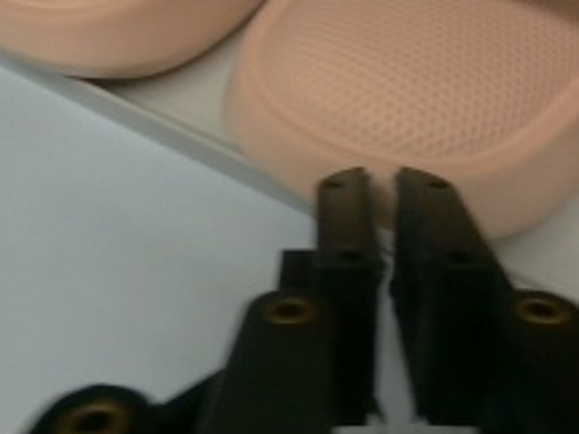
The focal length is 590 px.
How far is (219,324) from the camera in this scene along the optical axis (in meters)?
0.14

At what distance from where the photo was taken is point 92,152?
168mm

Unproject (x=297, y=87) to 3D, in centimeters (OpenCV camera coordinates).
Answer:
(0.2, -2.6, 11.7)

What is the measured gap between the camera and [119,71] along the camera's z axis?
16.1cm

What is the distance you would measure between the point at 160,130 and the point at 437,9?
80 millimetres

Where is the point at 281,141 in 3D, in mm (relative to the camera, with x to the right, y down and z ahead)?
(-1, -13, 104)

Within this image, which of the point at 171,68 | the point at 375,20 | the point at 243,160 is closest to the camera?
the point at 375,20

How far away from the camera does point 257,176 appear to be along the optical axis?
0.492 ft

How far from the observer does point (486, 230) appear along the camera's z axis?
0.10 metres

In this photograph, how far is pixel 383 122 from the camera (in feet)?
0.32

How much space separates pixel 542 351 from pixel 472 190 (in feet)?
0.12

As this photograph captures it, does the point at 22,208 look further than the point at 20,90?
No

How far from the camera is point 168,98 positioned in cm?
17.1

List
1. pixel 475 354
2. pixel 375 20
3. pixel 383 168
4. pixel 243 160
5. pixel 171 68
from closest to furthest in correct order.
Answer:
pixel 475 354 → pixel 383 168 → pixel 375 20 → pixel 243 160 → pixel 171 68

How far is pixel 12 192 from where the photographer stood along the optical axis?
0.16 meters

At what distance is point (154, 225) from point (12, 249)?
1.46 inches

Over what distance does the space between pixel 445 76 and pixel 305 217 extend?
51 millimetres

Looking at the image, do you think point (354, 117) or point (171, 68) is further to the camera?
point (171, 68)

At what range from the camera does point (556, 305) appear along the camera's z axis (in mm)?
70

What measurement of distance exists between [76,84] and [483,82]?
0.12 meters

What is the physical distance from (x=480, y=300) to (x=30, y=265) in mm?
118

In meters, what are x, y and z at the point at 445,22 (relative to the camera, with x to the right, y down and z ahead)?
(0.034, -0.042, 0.124)

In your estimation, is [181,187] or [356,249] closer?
[356,249]
